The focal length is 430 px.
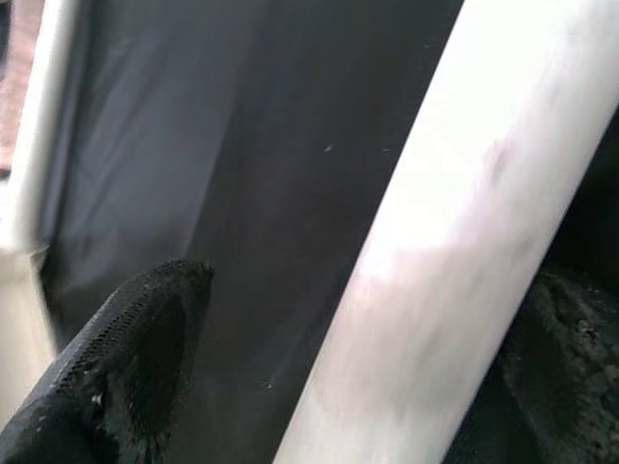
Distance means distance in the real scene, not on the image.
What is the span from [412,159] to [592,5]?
0.035 meters

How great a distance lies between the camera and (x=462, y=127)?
7.2cm

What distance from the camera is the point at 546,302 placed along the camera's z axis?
7.5 cm

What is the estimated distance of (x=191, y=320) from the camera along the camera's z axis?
0.086 m

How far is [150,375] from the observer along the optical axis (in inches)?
2.73

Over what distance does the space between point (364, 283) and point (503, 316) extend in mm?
25

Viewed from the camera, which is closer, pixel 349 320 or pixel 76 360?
pixel 76 360

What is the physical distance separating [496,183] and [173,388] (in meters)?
0.065

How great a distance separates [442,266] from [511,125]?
0.083 feet

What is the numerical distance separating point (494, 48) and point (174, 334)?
73 mm

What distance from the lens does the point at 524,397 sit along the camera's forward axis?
0.082 metres

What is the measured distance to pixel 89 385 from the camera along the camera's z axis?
58 mm

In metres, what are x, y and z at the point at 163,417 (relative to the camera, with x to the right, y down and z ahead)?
(-0.025, 0.031, 0.074)

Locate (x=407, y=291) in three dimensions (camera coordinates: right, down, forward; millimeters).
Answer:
(17, 10, 76)

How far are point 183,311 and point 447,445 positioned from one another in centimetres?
5.5

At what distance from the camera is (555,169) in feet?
0.230

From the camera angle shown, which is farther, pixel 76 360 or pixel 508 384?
pixel 508 384

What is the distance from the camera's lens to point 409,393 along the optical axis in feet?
0.253

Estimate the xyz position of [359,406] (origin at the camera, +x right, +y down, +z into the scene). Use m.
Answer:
(0.009, 0.032, 0.081)

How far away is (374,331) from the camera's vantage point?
79 millimetres
